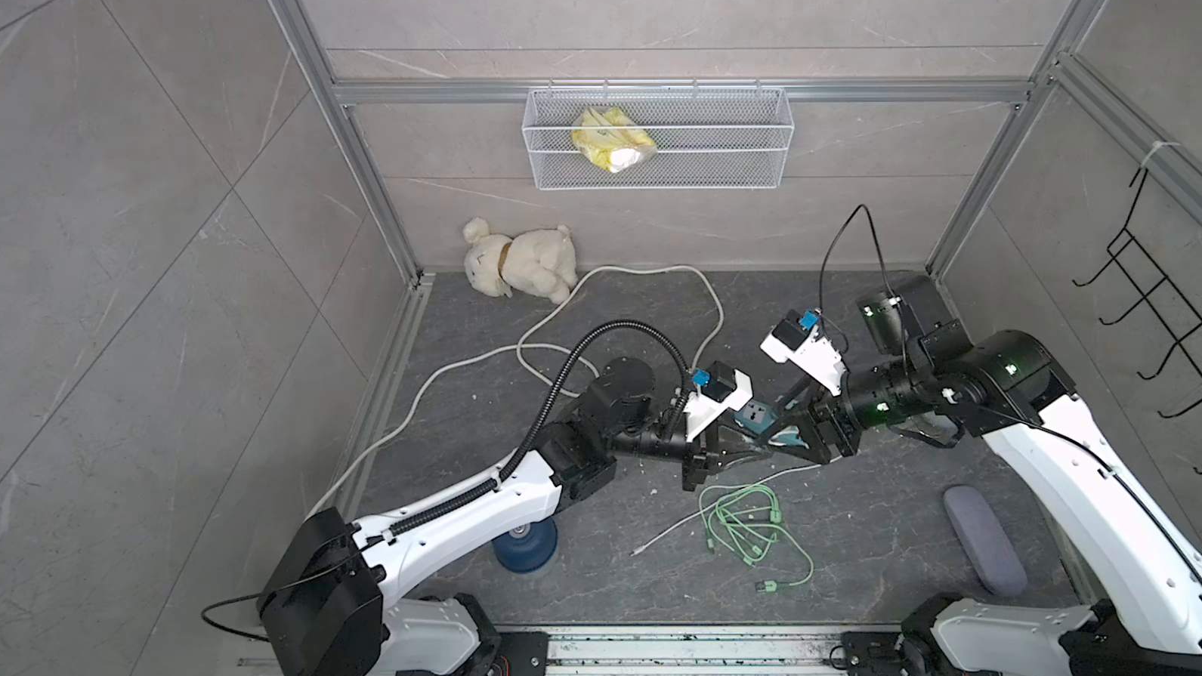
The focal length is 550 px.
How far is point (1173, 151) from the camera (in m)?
0.701
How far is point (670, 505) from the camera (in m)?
0.897
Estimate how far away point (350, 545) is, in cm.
44.1
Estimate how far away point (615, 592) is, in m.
0.810
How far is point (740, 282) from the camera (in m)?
1.214
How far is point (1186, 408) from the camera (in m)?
0.681
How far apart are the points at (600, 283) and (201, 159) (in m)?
0.704
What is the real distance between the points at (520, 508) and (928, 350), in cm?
39.8
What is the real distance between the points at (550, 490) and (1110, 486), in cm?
45.5
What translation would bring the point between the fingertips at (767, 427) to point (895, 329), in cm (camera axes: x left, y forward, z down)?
-9.2, -12.3, -11.5
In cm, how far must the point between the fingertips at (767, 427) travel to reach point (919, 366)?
19.8
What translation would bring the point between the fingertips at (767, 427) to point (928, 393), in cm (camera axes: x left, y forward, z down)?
-10.6, -15.6, -6.0
